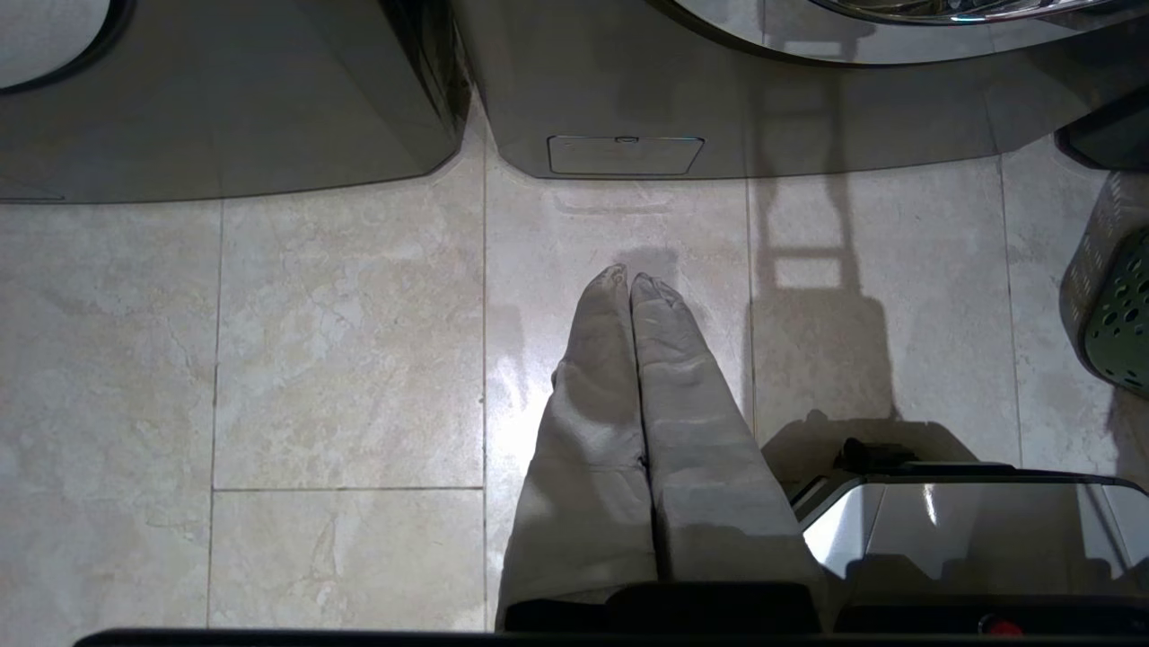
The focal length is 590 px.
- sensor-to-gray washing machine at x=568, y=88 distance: 20 inches.
